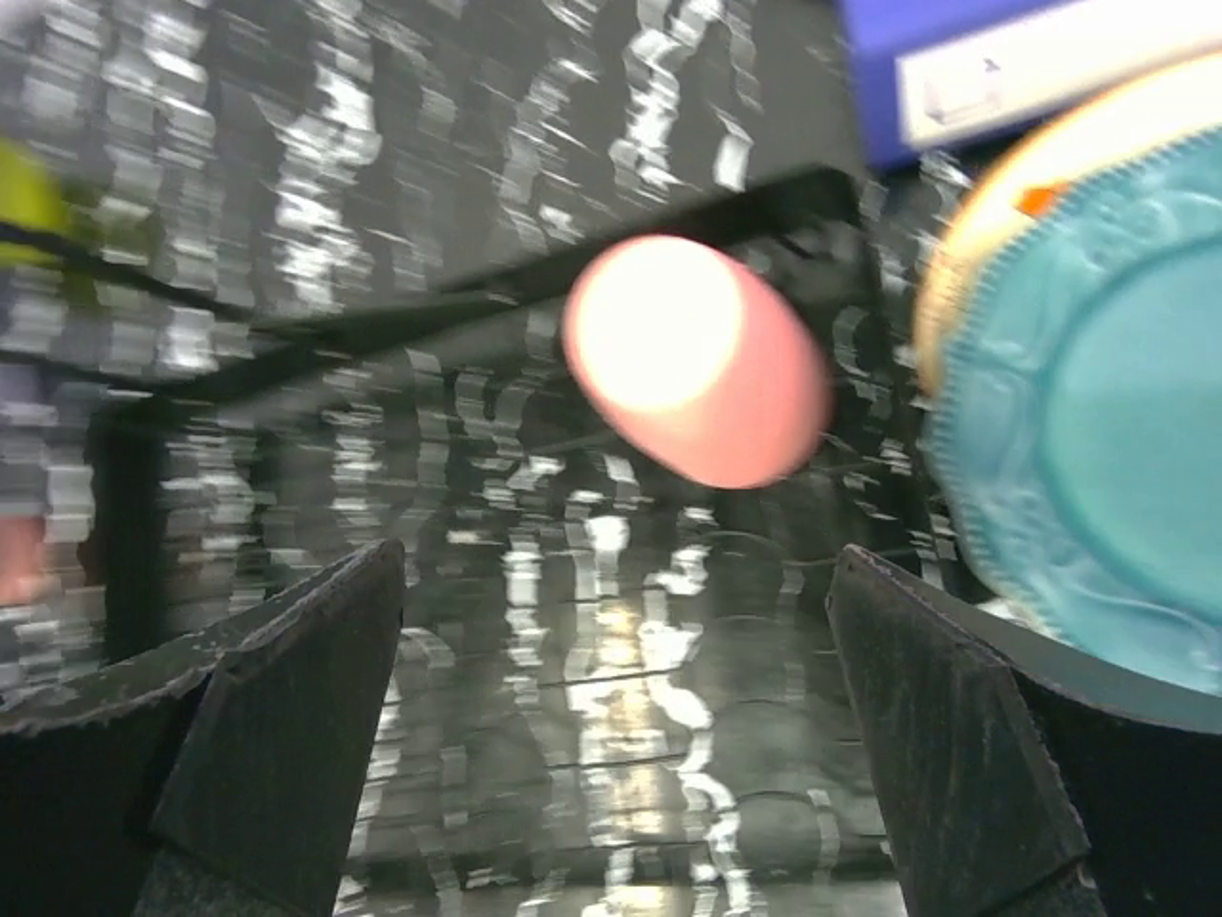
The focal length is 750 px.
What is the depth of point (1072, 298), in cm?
26.7
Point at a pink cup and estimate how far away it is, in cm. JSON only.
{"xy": [694, 358], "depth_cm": 19.1}
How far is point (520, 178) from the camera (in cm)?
39.9
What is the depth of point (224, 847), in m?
0.084
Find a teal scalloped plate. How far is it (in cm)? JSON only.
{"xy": [1075, 421], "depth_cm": 26.5}
